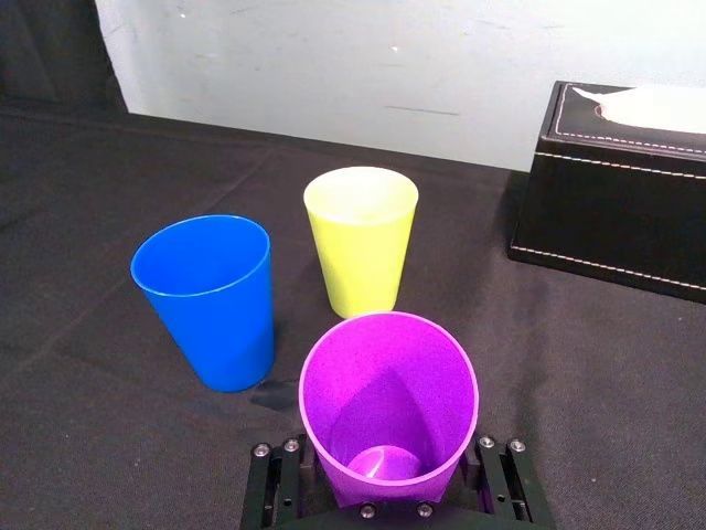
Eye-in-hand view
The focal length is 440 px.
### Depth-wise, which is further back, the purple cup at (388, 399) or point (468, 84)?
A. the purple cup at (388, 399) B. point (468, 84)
B

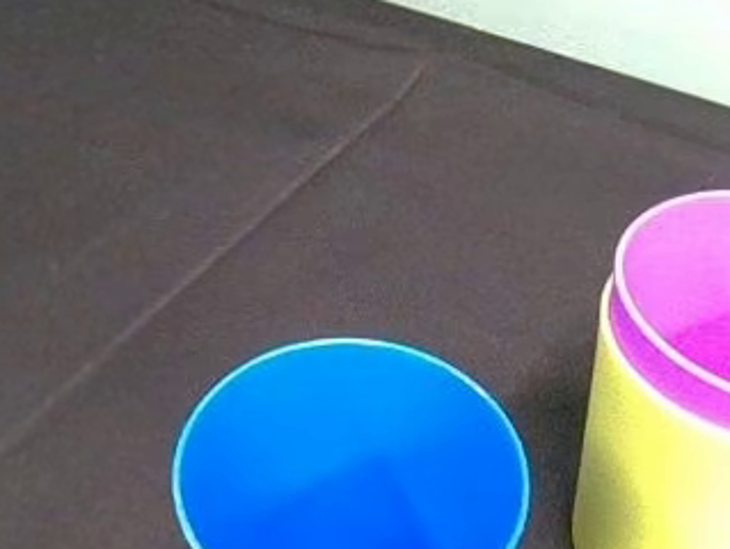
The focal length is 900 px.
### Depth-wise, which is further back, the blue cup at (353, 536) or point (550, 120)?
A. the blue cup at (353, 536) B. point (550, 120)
B

